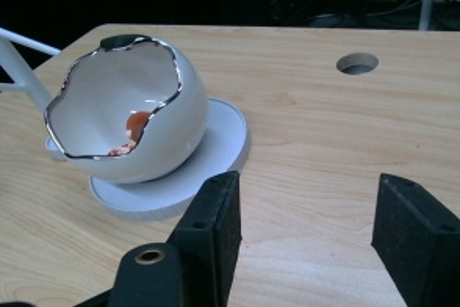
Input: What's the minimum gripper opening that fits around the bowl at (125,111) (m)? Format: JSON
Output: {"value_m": 0.123}
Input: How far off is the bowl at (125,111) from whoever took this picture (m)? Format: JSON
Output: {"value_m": 0.346}
